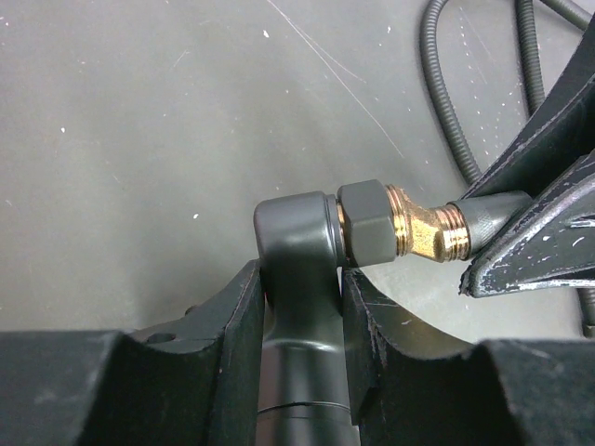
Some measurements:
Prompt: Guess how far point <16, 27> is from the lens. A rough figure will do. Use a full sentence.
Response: Point <16, 27> is at a depth of 25 cm.

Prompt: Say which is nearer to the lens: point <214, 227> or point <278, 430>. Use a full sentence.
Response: Of point <214, 227> and point <278, 430>, the camera is closer to point <278, 430>.

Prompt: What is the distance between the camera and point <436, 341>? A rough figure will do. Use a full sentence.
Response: From the lens, point <436, 341> is about 7 cm away.

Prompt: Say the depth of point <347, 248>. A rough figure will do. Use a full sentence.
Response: In camera coordinates, point <347, 248> has a depth of 12 cm.

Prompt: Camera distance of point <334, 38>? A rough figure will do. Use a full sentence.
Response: From the viewpoint of this photo, point <334, 38> is 31 cm away.

